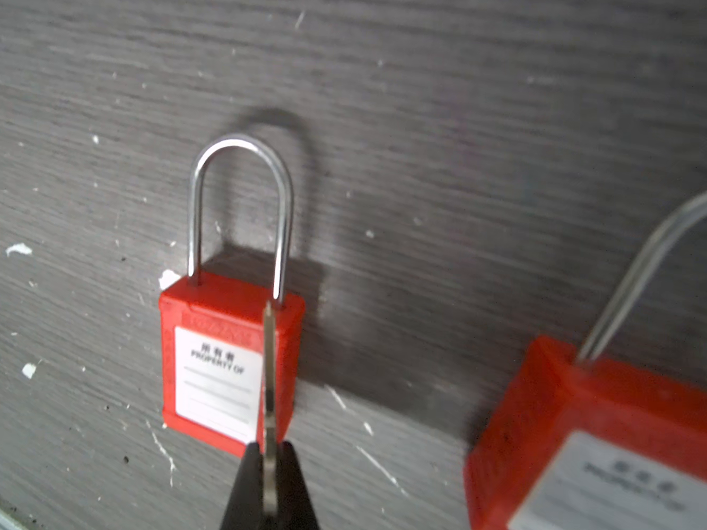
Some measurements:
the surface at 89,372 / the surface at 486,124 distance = 165 millimetres
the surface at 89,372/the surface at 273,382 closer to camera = the surface at 273,382
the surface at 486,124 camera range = 85 millimetres
